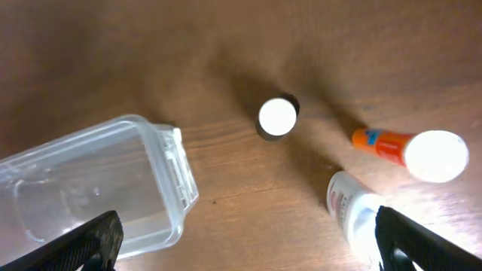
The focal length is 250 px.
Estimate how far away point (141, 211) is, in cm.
34.4
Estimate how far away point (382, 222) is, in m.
0.085
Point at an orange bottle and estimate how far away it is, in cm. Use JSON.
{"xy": [384, 145], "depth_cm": 20.7}
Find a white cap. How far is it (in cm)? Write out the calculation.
Pixel: (278, 116)
Edges: (264, 130), (290, 103)
Size in the image = sqrt((290 - 264)^2 + (130 - 103)^2) = 37 px
Actual size ≈ 3.0 cm
Distance = focal length * actual size / size in the image = 250 * 3.0 / 37 = 20.3 cm
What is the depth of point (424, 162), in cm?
16.3
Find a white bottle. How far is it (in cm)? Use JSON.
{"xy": [353, 211], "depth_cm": 21.2}
